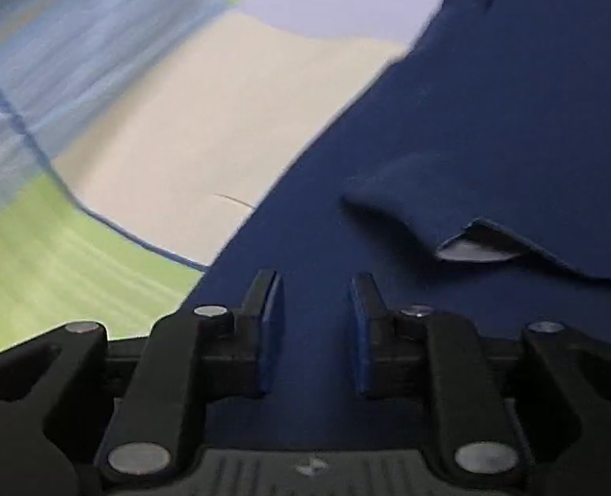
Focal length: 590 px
Looking through the camera, the spot at (x=149, y=4) is about 14.9 inches away.
The depth of the spot at (x=472, y=413) is 2.9 inches.
The spot at (x=394, y=369) and the spot at (x=472, y=413) are 1.2 inches apart.
The difference in camera distance, the spot at (x=126, y=60) minus the spot at (x=260, y=473), is 11.5 inches.
From the viewpoint of this photo, the spot at (x=168, y=369) is 3.4 inches away.
